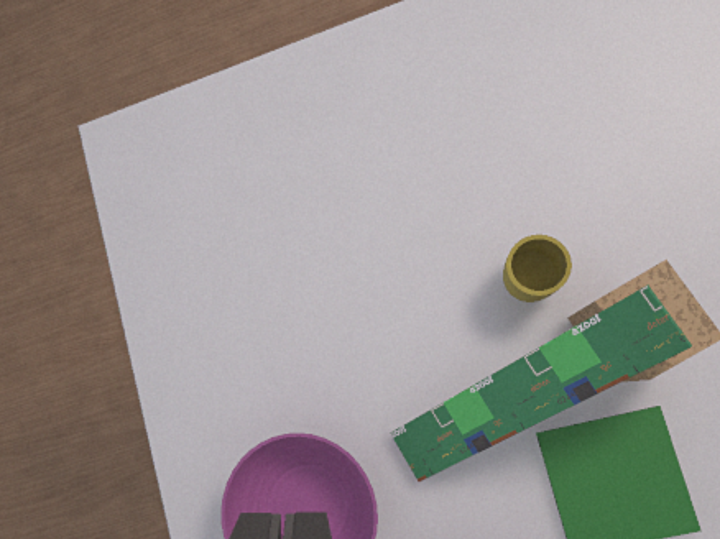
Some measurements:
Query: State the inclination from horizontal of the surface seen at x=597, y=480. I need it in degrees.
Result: 0
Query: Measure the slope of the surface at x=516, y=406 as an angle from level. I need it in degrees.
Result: 28
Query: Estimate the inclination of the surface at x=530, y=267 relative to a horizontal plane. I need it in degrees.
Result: 0
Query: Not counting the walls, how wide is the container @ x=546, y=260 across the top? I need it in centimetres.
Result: 4.1
